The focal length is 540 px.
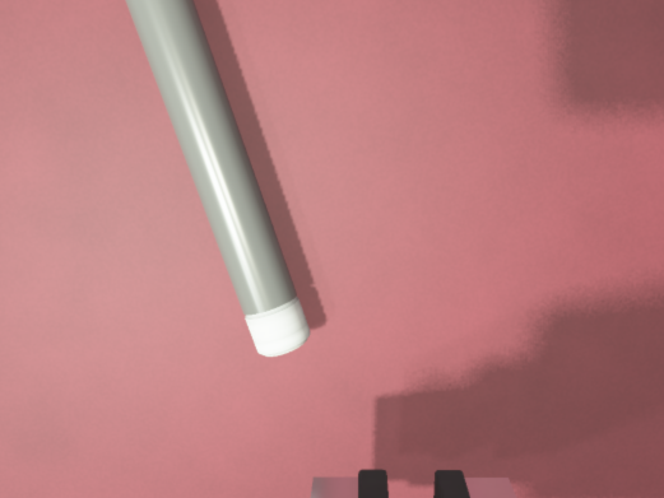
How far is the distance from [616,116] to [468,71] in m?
0.033

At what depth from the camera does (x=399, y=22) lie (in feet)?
0.366

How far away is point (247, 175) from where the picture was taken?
11.0 cm

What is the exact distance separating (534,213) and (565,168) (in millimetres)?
11

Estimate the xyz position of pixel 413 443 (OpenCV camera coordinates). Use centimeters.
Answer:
(2.0, 4.7, 12.9)

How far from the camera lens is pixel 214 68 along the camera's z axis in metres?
0.108

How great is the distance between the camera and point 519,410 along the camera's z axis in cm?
12.6

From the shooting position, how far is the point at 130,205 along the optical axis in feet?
0.397

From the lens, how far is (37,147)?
119mm

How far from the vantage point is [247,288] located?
0.111 metres

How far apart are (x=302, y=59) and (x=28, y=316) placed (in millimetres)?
85

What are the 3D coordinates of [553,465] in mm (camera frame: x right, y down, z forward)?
(54, 53, 129)

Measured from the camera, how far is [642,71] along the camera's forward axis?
4.38 inches

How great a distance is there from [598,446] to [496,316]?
0.043 meters
